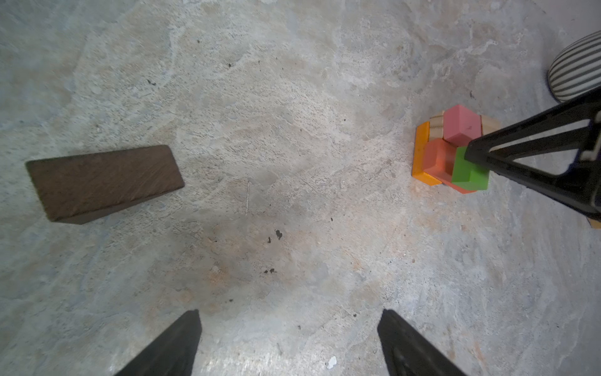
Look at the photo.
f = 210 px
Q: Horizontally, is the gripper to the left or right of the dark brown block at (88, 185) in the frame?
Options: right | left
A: right
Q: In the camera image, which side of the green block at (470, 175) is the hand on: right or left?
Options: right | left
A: left
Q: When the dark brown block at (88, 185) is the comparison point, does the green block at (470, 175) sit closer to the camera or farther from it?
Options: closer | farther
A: farther
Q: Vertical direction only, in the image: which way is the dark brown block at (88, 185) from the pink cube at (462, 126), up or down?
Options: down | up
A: down
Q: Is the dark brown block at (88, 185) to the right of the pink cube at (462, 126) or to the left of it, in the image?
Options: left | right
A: left
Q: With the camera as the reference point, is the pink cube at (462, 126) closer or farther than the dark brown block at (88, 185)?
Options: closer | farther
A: farther
